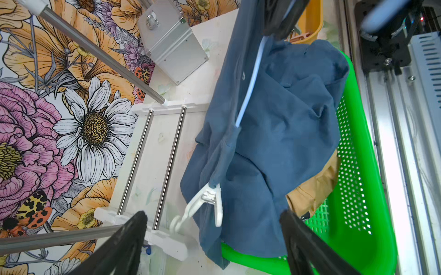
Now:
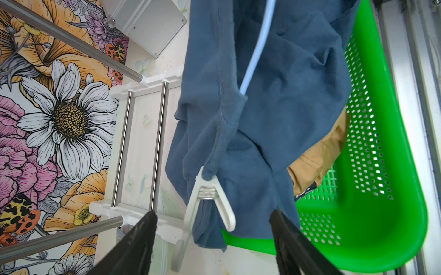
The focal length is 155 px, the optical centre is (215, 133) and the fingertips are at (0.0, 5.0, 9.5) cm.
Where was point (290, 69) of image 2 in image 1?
[292, 116]
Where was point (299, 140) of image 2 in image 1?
[296, 174]
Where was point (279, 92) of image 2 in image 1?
[283, 133]
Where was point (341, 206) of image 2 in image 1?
[332, 239]
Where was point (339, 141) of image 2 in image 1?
[331, 180]
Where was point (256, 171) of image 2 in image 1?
[260, 195]
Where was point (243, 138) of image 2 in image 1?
[252, 166]
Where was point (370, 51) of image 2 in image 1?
[355, 111]
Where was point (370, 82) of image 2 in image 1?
[355, 136]
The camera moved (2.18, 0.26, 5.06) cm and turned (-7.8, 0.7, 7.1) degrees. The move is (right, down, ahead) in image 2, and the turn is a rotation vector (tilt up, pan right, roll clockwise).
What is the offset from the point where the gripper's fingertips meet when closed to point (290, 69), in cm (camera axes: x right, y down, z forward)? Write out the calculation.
In image 1: (292, 116)
Lens distortion: small, but non-square pixels can throw off triangulation
Depth by eye ≈ 21.2 cm
Right of the camera ≈ 10.2 cm
Down from the camera ≈ -8.3 cm
Offset = (right, down, depth) − fingertips = (10.2, -8.3, 21.2) − (0.0, 5.0, 9.5) = (10.2, -13.3, 11.7) cm
Between the fingers? no
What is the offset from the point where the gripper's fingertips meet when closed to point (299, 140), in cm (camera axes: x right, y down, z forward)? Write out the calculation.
In image 1: (296, 174)
Lens distortion: small
Corrected for the turn = (296, 174) rotated by (7.8, -0.7, -7.1) degrees = (295, 142)
Disparity in x = 295 − 299 = -4 px, too small to triangulate
Depth by eye ≈ 17.7 cm
Right of the camera = (x − centre x) × depth / focal length = (299 − 215) × 17.7 / 155 = 9.6 cm
Down from the camera = (y − centre y) × depth / focal length = (140 − 133) × 17.7 / 155 = 0.8 cm
Offset = (right, down, depth) − fingertips = (9.6, 0.8, 17.7) − (0.0, 5.0, 9.5) = (9.6, -4.2, 8.2) cm
Between the fingers? no
